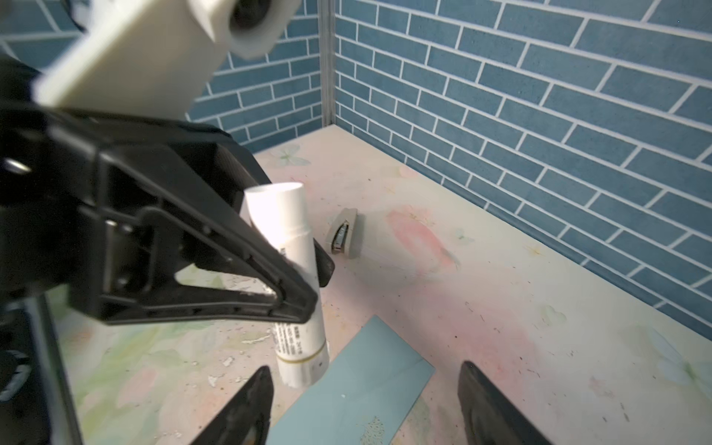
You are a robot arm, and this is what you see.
* **the envelope at pixel x=366, y=385–the spot at pixel x=467, y=60 distance:** 57.2 centimeters
* **camera depth of the envelope at pixel x=366, y=385:** 33.3 centimeters
* **the spot at pixel x=106, y=238 to the spot at pixel x=65, y=383 straight line:** 41.0 centimeters
* **the spot at pixel x=162, y=307 or the spot at pixel x=467, y=60 nearer camera:** the spot at pixel x=162, y=307
* **lens-to-spot at pixel x=65, y=383 distance:** 30.8 centimeters
* **camera range to the spot at pixel x=85, y=257:** 7.6 centimeters
* **the spot at pixel x=85, y=257 ↔ the spot at pixel x=162, y=307 distance:** 2.5 centimeters
* **depth at the spot at pixel x=250, y=238:** 8.4 centimeters
